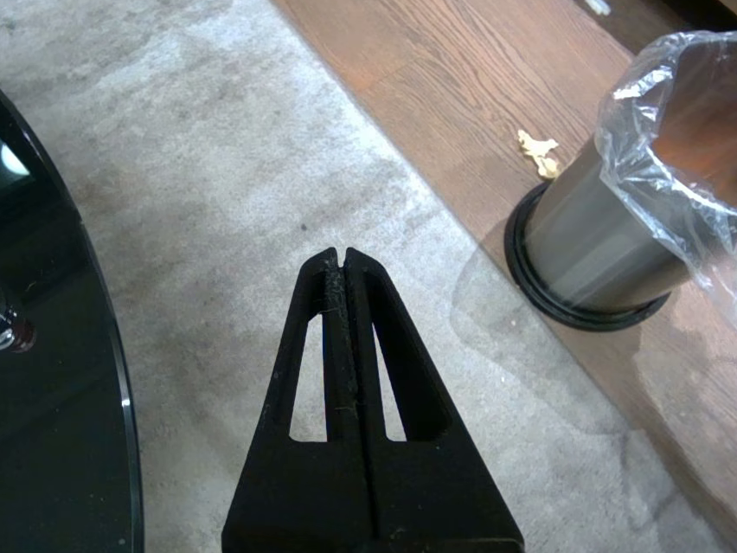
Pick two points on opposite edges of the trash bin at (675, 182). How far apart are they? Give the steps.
True size ≈ 26.7 cm
Endpoints: (675, 35), (675, 286)
Size in pixels = 286 − 35 = 251 px
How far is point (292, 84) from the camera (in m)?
0.882
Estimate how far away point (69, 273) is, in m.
0.317
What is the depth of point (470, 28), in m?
0.919
